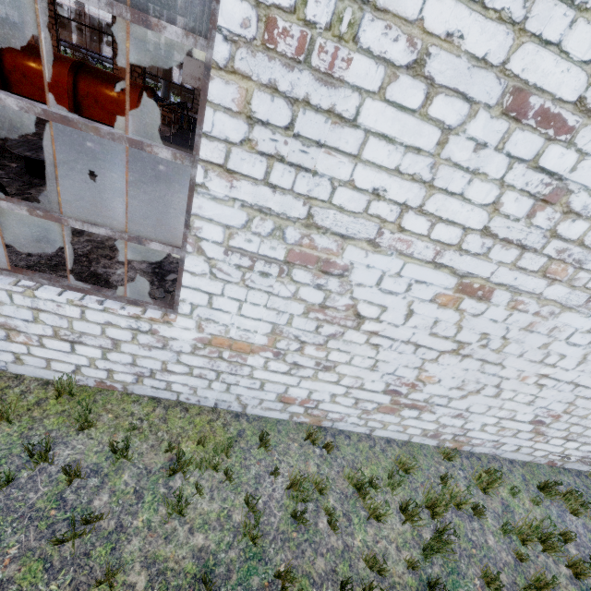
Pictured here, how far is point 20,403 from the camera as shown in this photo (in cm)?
427

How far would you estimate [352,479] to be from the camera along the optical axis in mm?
4801

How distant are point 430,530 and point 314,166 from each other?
570cm

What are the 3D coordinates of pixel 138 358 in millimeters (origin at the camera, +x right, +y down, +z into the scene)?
(-2364, 950, 4438)

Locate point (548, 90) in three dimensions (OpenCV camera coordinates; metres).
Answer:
(2.23, -1.81, 2.61)

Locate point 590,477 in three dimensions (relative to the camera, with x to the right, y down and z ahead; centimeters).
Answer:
(679, 420, 680)

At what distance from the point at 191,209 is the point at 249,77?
1418mm

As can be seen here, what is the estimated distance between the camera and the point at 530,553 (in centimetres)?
467

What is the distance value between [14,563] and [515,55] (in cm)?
680

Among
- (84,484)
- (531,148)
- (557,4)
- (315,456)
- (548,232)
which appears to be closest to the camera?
(557,4)

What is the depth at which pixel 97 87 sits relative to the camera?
540 inches

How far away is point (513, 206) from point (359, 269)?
176 cm

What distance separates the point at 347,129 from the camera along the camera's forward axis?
2.75 metres

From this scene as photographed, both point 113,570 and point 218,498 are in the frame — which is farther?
point 218,498

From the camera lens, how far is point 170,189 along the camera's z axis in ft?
36.0

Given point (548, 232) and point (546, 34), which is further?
point (548, 232)

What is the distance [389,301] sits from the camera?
3.92 m

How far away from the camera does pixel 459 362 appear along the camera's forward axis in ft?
15.2

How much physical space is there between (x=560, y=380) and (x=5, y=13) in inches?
2006

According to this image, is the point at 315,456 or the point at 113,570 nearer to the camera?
the point at 113,570

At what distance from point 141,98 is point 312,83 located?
15627 millimetres

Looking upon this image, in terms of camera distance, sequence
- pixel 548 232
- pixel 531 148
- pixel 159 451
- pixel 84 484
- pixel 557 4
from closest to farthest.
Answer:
pixel 557 4, pixel 531 148, pixel 548 232, pixel 84 484, pixel 159 451

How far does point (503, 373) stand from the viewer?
15.8 feet
